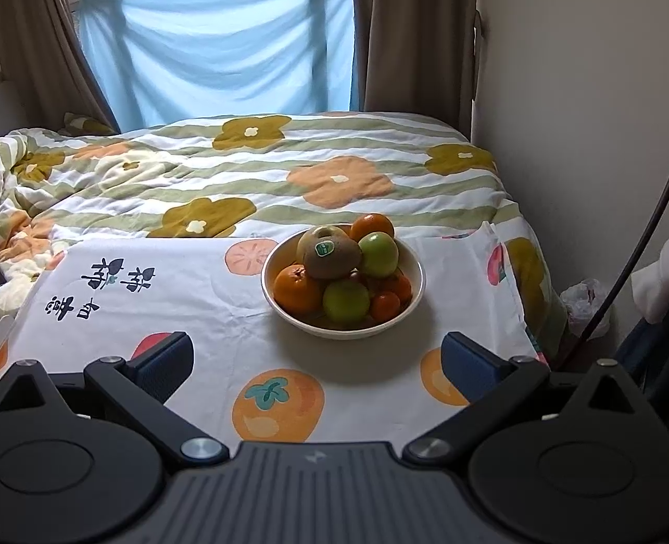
**I'd like the distance from the camera to the kiwi near 328,251.
Options: 13.6 centimetres | 23.8 centimetres | 41.7 centimetres**
41.7 centimetres

**ok so the bowl near 416,292 and pixel 627,318, which one is further away from the camera in this shot
Options: the bowl near 416,292 | pixel 627,318**
pixel 627,318

**At what distance from the camera does pixel 519,401 appear?
Options: 34.4 centimetres | 7.3 centimetres | 15.9 centimetres | 3.4 centimetres**
7.3 centimetres

**Is the printed cloth near 184,299 or is pixel 535,21 the farther one from the camera?
Options: pixel 535,21 | the printed cloth near 184,299**
pixel 535,21

**Tell me how far into the scene pixel 2,307 sits, measured from the camera.
Options: 66.4 centimetres | 31.8 centimetres | 138.4 centimetres**
66.4 centimetres

**what's the real distance the bowl near 416,292 to the printed cloth near 184,299
Options: 29.3 centimetres | 19.5 centimetres | 43.9 centimetres | 65.9 centimetres**
29.3 centimetres

**When you look at this picture and think about how far things are from the camera, which would you say is nearer, pixel 614,329 or pixel 481,68?
Options: pixel 481,68 | pixel 614,329**
pixel 614,329

